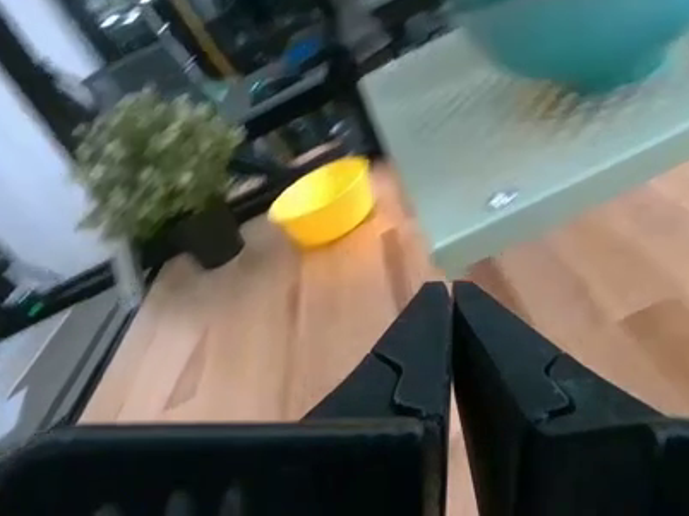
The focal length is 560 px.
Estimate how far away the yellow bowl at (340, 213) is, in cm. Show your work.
True size ~ 10.5 cm
Opposite edges: (282, 226), (369, 182)
Size in the image = sqrt((369 - 282)**2 + (226 - 182)**2) = 97 px
Distance from the camera = focal length * true size / size in the image = 560 * 10.5 / 97 = 60.6 cm
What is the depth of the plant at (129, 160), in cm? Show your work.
True size ~ 16.2 cm
Opposite edges: (78, 146), (225, 188)
Size in the image = sqrt((225 - 78)**2 + (188 - 146)**2) = 153 px
Distance from the camera = focal length * true size / size in the image = 560 * 16.2 / 153 = 59.3 cm
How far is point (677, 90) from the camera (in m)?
0.201
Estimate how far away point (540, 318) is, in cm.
36.0
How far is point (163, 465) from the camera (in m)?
0.035
